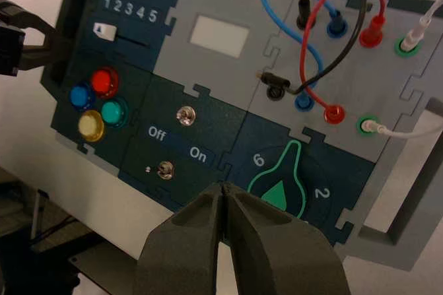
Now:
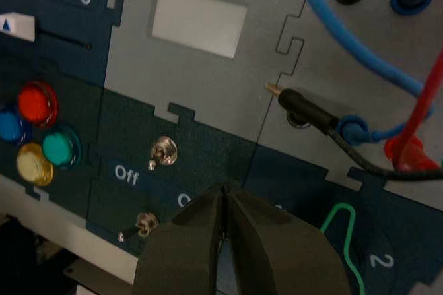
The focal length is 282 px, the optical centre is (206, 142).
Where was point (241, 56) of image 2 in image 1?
[242, 57]
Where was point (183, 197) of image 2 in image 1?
[194, 149]
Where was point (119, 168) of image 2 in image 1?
[152, 128]
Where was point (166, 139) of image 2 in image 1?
[189, 108]
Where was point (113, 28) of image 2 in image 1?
[166, 36]
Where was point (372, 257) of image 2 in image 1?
[316, 190]
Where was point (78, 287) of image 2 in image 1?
[79, 275]
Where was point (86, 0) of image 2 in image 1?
[152, 19]
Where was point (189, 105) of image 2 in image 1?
[207, 86]
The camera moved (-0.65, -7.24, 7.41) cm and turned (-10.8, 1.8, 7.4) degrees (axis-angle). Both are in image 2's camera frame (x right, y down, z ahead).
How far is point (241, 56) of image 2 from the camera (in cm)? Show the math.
Match in image 1: (242, 57)
Lens distortion: small
Corrected for the turn = (242, 57) rotated by (10.8, -1.8, -7.4) degrees = (220, -9)
Shift in y = -9 - 56 = -65 px
Pixels from centre = -9 - 142 = -151 px
Depth = (focal length × move down - pixels from centre × move ahead) / shift = (282 × (-7.24) - (-151) × 7.41) / (-65) = (-2041.68 - (-1118.91)) / (-65) = -922.77 / (-65) = 14.2 cm
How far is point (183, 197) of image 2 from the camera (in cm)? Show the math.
Match in image 1: (194, 149)
Lens distortion: small
Corrected for the turn = (194, 149) rotated by (10.8, -1.8, -7.4) degrees = (182, 98)
Shift in y = 98 - 197 = -99 px
Pixels from centre = 98 - 142 = -44 px
Depth = (focal length × move down - pixels from centre × move ahead) / shift = (282 × (-7.24) - (-44) × 7.41) / (-99) = (-2041.68 - (-326.04)) / (-99) = -1715.64 / (-99) = 17.3 cm
